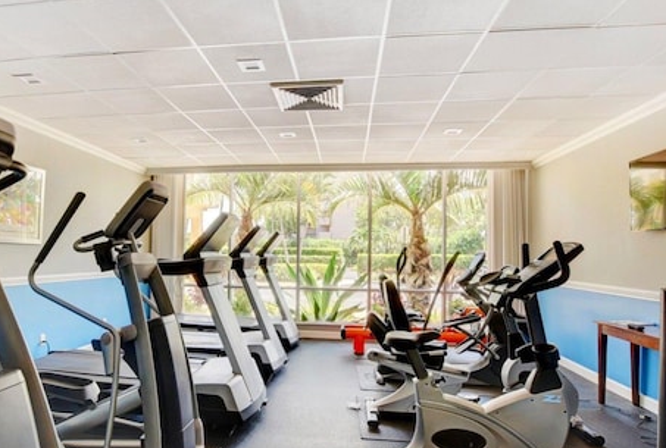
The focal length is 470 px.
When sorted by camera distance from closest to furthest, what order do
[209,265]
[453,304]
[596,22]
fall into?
[596,22], [209,265], [453,304]

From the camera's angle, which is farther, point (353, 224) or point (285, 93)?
point (353, 224)

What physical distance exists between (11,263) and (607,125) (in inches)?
227

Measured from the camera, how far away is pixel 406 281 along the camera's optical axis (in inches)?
276

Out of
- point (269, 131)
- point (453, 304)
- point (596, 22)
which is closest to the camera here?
point (596, 22)

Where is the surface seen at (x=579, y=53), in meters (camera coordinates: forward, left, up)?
(3.20, -1.54, 1.07)

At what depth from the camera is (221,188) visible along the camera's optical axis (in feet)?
23.5

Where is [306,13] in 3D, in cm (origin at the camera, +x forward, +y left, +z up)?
(256, 15, 113)

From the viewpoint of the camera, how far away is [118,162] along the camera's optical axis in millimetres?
6057

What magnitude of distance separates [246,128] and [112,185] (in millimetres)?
2368

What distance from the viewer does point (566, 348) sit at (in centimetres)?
555

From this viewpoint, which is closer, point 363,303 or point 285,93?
point 285,93

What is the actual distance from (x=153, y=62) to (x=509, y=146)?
417cm

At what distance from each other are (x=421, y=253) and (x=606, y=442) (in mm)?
3930

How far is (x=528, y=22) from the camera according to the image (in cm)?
277

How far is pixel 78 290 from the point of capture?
517cm

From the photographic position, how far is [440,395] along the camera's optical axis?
243 cm

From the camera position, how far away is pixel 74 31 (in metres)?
2.62

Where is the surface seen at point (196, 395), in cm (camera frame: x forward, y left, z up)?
(292, 89, -112)

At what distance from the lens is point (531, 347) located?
8.30 feet

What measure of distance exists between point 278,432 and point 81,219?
365 cm

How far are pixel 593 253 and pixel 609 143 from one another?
3.60 feet
